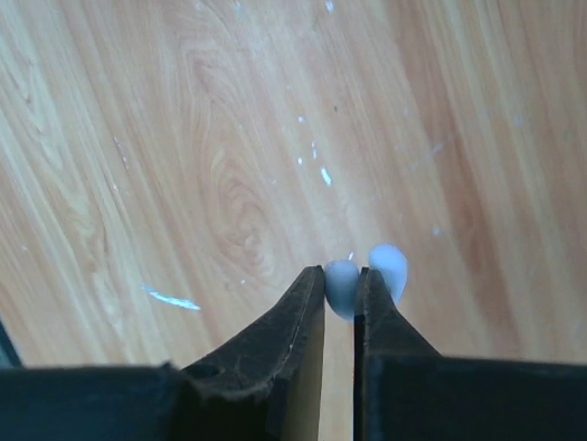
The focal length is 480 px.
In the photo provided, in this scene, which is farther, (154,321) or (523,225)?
(154,321)

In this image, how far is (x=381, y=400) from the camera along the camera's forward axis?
32mm

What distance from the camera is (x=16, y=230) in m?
0.276

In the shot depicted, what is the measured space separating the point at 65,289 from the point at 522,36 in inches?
10.14

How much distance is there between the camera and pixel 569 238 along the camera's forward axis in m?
0.187

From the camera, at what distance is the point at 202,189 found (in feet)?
0.770

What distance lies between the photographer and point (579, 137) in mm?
177

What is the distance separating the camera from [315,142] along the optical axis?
212 millimetres

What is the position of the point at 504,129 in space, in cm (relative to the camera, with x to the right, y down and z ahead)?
(8.6, -3.7, 18.5)

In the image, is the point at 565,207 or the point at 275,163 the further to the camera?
the point at 275,163

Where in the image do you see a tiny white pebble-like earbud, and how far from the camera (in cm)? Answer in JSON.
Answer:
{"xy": [341, 291], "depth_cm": 12.0}

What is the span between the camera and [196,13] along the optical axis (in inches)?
8.40

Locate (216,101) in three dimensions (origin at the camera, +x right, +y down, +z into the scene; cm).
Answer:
(-3.4, -5.3, 22.1)

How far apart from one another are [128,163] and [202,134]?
4.3cm

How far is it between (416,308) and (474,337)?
3.0cm

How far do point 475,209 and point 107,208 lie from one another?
179 millimetres

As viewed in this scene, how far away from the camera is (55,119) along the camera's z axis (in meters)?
0.250

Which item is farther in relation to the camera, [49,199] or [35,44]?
[49,199]
